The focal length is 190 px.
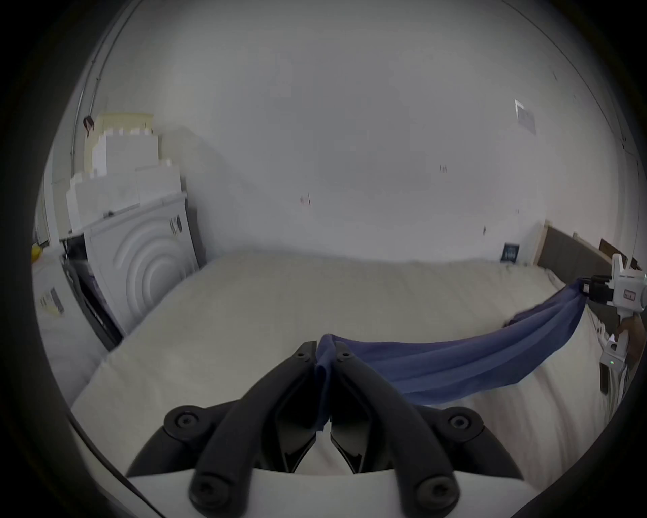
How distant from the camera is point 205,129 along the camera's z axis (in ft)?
2.302

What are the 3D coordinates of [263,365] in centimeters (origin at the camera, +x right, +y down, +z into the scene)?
(-13.0, 22.6, 35.6)

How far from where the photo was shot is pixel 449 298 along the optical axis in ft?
1.881

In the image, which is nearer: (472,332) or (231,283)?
(472,332)

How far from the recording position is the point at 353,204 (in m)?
0.833

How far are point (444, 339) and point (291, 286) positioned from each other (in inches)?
19.81

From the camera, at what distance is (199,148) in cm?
74.5

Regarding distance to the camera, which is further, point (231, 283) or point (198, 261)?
point (198, 261)

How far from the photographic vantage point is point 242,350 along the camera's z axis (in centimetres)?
38.6

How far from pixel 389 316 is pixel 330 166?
0.641 metres

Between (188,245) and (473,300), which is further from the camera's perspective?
(188,245)

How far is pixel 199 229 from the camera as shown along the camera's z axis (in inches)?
36.83

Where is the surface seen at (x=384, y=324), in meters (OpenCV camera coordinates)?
(0.162, 0.175, 0.479)

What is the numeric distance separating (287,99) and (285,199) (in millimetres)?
474

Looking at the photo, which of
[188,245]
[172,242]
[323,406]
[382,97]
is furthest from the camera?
[188,245]

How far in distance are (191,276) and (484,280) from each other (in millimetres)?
1277

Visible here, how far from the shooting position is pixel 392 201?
812mm

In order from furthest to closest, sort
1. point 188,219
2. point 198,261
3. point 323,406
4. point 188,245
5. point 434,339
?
point 198,261
point 188,219
point 188,245
point 434,339
point 323,406

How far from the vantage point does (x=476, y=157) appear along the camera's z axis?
0.664m

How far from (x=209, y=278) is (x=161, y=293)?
0.861 feet

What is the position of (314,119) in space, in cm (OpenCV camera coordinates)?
(-4.0, -60.4, 67.9)

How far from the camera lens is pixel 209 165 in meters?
0.785
